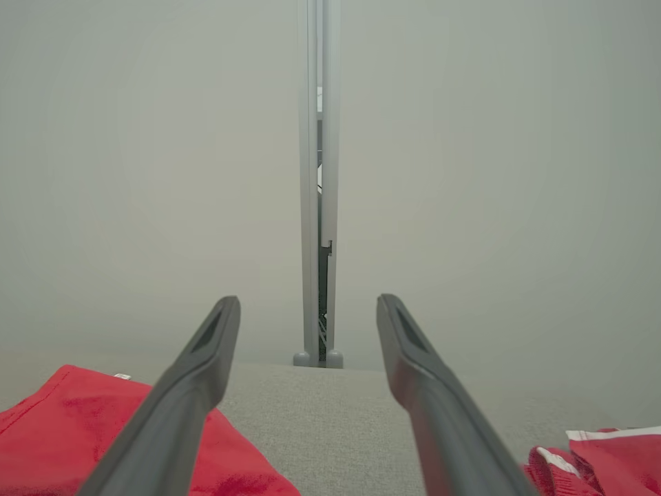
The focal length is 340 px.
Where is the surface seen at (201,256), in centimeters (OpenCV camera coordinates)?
(-28.2, 2.0, 72.8)

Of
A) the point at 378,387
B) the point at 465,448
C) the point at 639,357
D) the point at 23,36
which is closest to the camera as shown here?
the point at 465,448

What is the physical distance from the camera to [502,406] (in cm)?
41.6

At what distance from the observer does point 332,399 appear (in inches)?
16.10

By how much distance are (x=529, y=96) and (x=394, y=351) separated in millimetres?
724

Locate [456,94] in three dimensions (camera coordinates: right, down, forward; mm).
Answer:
(232, -285, 651)

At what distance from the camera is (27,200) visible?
70.3 centimetres

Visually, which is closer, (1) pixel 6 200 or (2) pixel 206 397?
(2) pixel 206 397

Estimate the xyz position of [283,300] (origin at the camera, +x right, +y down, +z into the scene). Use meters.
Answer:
(-0.104, 0.116, 0.746)

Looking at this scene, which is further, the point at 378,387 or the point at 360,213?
the point at 360,213

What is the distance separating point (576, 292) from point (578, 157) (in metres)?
0.27

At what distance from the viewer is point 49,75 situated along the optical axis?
647 millimetres

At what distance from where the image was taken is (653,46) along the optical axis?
0.62 meters

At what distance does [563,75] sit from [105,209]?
941 millimetres

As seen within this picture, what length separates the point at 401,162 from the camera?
683mm

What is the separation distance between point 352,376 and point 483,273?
0.40 m

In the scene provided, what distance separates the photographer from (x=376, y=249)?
0.72m

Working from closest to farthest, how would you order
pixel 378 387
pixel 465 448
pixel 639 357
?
pixel 465 448 → pixel 378 387 → pixel 639 357

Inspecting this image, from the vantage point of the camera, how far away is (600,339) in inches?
29.29

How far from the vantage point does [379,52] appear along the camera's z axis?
0.64m

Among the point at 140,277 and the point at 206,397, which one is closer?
the point at 206,397

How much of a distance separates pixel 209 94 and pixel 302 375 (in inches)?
21.73

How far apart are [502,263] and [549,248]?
0.09 metres
